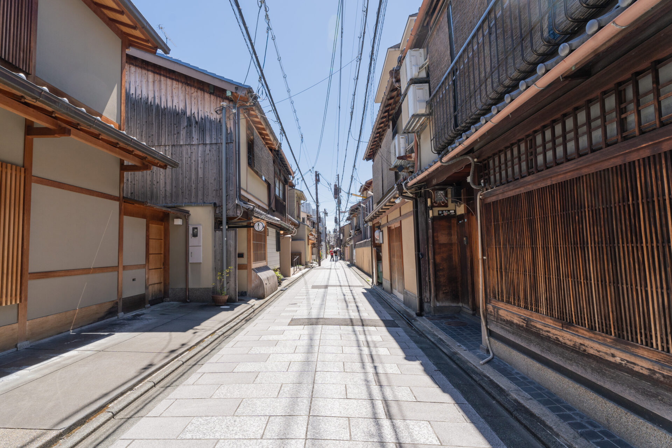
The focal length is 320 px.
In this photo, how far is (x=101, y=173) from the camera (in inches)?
327

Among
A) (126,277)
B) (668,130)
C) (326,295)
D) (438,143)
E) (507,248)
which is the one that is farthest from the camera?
(326,295)

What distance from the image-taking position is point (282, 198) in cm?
2312

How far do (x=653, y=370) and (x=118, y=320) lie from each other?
10463mm

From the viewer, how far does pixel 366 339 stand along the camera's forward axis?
24.3 feet

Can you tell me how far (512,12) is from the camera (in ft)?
15.1

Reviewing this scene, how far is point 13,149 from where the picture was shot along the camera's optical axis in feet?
19.4

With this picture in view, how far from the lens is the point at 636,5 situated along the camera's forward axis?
2.24 m

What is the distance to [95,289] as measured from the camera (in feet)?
26.3

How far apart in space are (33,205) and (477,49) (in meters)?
8.87

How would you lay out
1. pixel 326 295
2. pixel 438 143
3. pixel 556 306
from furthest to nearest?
pixel 326 295
pixel 438 143
pixel 556 306

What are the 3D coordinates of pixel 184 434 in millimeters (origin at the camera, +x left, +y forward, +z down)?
(1641, 3492, 2291)

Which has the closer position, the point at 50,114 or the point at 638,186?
the point at 638,186

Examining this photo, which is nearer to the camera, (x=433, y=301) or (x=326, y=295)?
(x=433, y=301)

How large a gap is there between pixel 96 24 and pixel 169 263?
7561 mm

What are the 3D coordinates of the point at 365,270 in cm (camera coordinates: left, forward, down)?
(-254, 2733, 391)

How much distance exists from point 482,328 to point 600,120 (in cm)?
423

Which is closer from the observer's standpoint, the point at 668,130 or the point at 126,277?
the point at 668,130

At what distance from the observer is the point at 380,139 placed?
16.7m

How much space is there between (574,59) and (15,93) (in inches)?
270

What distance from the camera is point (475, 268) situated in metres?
8.51

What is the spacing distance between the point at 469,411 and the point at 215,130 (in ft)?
39.3

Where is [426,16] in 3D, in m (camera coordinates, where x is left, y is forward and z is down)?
(-2.53, 9.04, -5.84)
